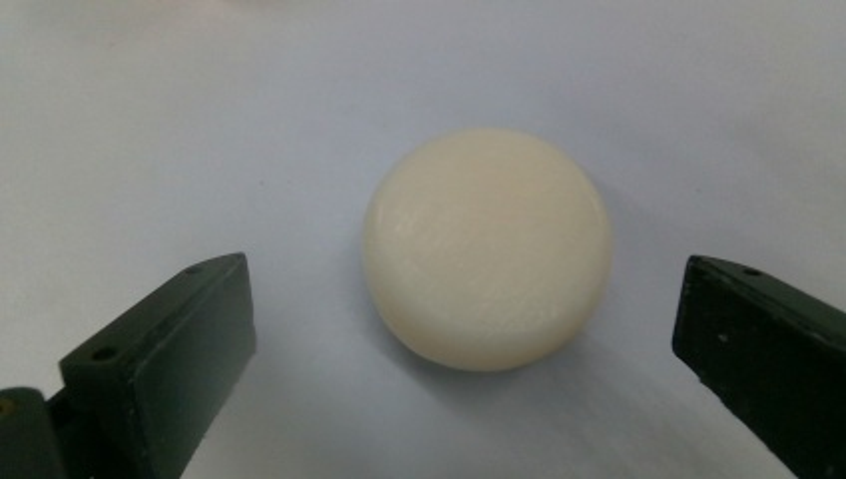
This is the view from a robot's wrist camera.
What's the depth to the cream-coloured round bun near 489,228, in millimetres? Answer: Looks like 107 millimetres.
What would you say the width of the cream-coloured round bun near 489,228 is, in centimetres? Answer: The cream-coloured round bun near 489,228: about 6.2 centimetres.
